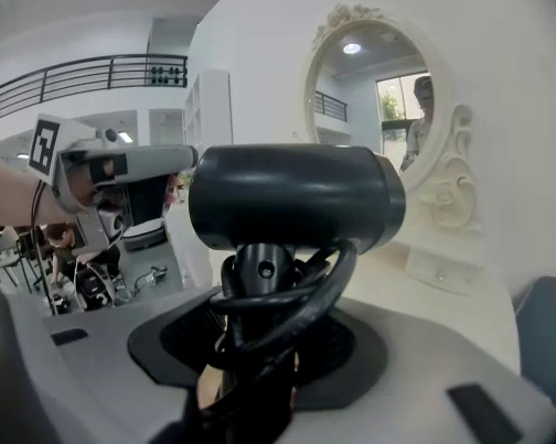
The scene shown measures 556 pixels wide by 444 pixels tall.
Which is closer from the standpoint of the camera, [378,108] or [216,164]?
[216,164]

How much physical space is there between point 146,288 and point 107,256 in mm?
487

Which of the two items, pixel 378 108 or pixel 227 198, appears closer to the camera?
pixel 227 198

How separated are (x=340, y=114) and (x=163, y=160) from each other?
2.110ft

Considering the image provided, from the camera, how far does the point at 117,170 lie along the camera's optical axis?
100 millimetres

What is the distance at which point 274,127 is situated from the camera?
0.816m

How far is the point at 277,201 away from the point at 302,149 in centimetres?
3.3

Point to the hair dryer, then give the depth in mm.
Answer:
(287, 195), 80 mm

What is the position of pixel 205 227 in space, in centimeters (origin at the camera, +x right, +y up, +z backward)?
(-3.9, -0.3, -8.5)

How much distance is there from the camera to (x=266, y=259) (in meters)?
0.085

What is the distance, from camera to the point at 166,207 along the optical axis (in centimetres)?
16.3

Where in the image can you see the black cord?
(287, 300)

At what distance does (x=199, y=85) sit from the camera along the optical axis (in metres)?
1.009

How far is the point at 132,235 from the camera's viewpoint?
5.899 ft

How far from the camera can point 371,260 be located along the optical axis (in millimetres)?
453

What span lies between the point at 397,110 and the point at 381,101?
0.064m

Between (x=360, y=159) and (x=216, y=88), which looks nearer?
(x=360, y=159)

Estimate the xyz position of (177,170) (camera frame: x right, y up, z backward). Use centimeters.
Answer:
(-9.2, 4.7, -13.1)

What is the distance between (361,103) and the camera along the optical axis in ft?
1.538

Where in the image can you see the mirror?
(389, 107)
